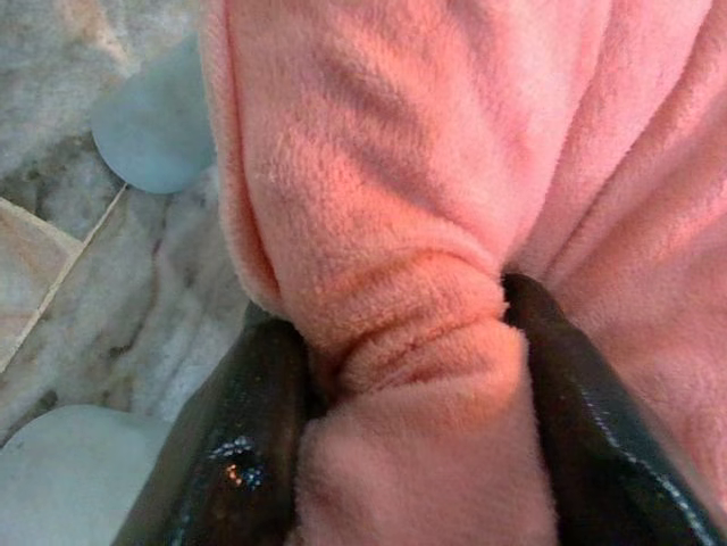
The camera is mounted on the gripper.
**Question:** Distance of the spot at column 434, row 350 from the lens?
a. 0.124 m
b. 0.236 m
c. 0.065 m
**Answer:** c

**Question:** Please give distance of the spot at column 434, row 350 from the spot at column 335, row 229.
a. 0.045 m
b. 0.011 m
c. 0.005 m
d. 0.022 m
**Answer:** d

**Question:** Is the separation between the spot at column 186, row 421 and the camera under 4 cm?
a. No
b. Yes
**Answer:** a

